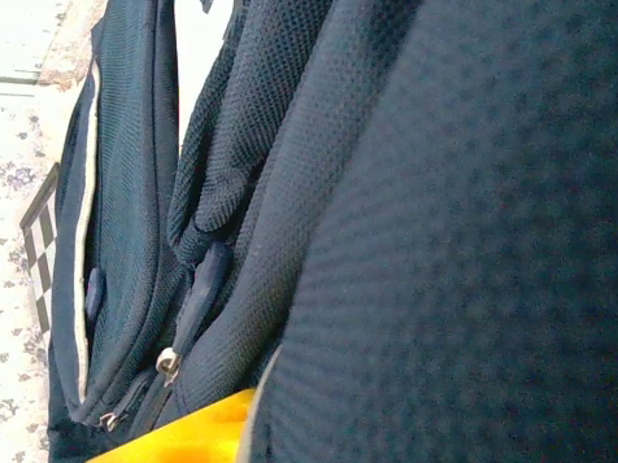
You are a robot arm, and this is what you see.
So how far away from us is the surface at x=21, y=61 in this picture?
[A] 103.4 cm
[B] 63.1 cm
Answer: B
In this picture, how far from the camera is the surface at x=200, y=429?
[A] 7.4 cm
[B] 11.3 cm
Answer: A
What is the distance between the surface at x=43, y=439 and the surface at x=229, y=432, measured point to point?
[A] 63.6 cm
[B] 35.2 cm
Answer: A
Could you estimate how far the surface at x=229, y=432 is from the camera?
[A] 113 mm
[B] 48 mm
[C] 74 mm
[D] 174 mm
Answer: C
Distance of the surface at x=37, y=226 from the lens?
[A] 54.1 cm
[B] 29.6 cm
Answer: A
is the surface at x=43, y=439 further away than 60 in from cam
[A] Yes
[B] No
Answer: B
